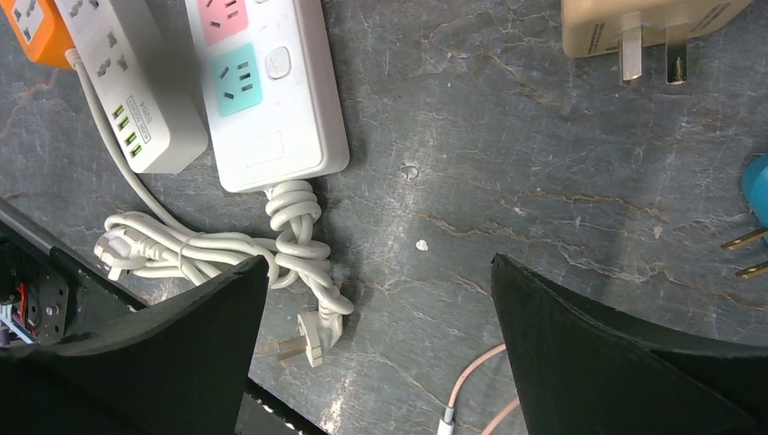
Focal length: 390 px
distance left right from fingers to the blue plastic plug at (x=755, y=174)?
14.3cm to the right

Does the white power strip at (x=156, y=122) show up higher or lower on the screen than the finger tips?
higher

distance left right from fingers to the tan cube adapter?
8.0cm to the right

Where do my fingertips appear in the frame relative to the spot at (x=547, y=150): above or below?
below

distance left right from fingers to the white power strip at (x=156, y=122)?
14.6cm to the left

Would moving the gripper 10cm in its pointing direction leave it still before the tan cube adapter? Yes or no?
no

